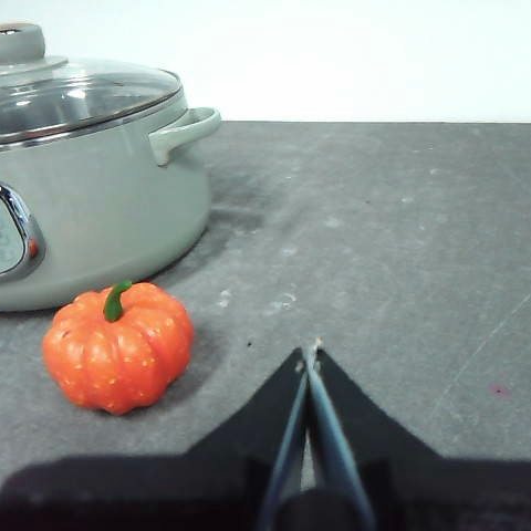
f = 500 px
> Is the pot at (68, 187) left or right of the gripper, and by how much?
left by 16 centimetres
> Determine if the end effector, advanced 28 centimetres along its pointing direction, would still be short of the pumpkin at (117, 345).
no
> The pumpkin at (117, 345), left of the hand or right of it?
left
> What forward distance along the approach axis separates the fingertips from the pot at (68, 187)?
21 centimetres
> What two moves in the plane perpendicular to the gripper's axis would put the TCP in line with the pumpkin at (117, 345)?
left by 10 centimetres and down by 7 centimetres
